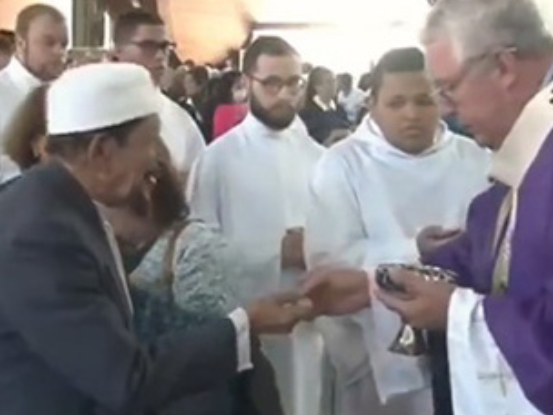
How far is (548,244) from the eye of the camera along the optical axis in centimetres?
231

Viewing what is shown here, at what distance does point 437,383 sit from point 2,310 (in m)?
1.07

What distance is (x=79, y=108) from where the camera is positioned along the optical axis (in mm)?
2494

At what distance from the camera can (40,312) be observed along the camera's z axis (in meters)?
2.35

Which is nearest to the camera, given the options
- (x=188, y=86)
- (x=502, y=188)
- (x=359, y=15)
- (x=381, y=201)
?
(x=502, y=188)

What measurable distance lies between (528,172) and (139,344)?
0.74 metres

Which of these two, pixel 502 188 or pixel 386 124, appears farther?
pixel 386 124

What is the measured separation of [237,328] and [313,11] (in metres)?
15.6

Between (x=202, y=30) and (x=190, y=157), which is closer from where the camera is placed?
(x=190, y=157)

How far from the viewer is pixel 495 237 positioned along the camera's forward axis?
268cm

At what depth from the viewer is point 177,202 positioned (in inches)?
128

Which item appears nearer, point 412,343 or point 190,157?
point 412,343

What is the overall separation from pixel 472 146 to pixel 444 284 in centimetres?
192

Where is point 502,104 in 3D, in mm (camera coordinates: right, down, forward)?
(405, -184, 2482)

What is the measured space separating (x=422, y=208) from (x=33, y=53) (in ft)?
6.09

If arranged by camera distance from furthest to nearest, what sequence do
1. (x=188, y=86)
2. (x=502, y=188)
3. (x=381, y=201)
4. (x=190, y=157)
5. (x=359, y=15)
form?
(x=359, y=15) → (x=188, y=86) → (x=190, y=157) → (x=381, y=201) → (x=502, y=188)

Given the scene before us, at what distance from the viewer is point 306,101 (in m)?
8.41

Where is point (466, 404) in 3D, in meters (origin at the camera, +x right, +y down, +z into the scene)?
(0.34, 0.35, 2.47)

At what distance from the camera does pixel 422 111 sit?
419 centimetres

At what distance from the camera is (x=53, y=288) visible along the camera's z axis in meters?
2.36

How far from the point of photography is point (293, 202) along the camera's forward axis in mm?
4881

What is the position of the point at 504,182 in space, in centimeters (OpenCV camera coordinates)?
(43, -5, 259)

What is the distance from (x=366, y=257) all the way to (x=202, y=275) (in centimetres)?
106
